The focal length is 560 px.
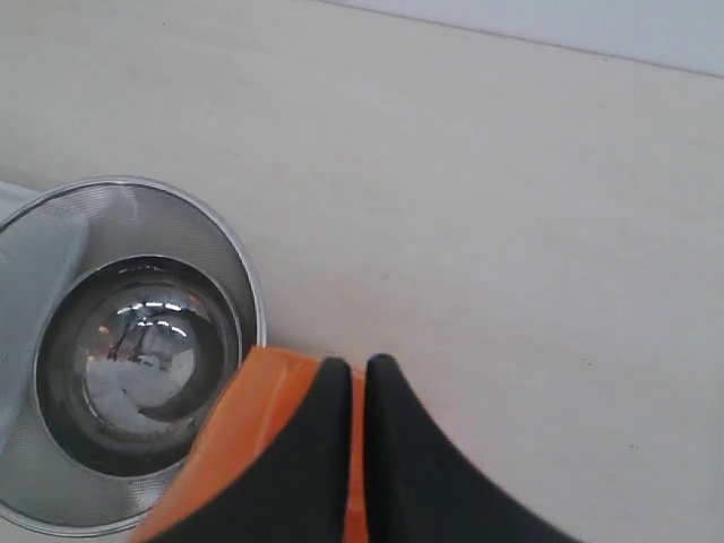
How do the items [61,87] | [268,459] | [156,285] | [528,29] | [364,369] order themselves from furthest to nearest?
[61,87] > [528,29] > [156,285] > [364,369] > [268,459]

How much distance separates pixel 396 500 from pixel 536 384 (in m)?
0.338

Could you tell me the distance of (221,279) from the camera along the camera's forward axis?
0.358 m

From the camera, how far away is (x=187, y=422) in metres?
0.371

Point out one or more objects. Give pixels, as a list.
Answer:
- bottle (243, 434)

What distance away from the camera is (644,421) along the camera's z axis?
1.200 feet

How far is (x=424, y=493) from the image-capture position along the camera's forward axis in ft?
0.228

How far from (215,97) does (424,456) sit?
43.6 centimetres

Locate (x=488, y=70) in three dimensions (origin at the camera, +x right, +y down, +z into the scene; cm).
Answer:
(10.1, -14.0, 44.1)

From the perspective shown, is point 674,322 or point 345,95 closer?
point 674,322

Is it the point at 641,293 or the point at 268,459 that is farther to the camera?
the point at 641,293

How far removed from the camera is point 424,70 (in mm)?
449

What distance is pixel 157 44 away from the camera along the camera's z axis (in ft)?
1.592

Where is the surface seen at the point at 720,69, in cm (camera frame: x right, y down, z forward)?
(26.3, -13.0, 41.0)

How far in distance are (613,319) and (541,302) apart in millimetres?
48

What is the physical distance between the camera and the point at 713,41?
386 millimetres

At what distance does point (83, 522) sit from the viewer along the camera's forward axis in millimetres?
346

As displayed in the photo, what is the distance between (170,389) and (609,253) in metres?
0.316
